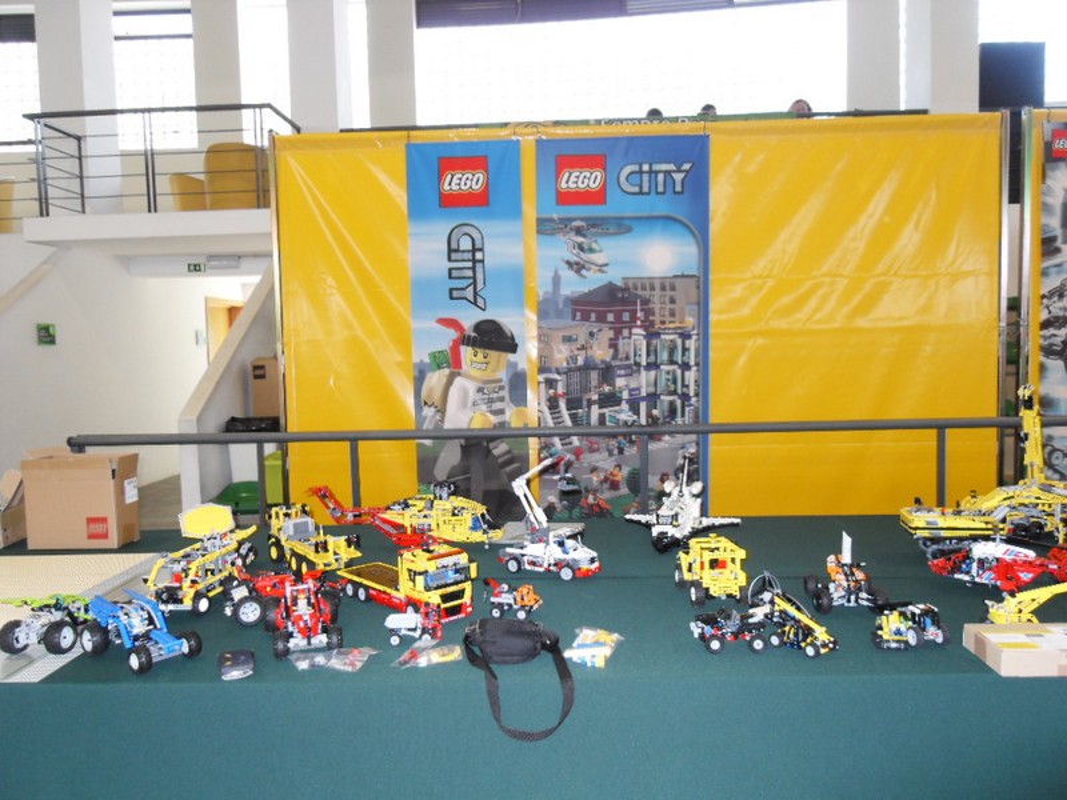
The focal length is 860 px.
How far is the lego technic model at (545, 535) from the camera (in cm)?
246.3
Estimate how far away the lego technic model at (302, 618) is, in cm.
199.2
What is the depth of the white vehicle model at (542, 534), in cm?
246.3
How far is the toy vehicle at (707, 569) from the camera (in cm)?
213.2
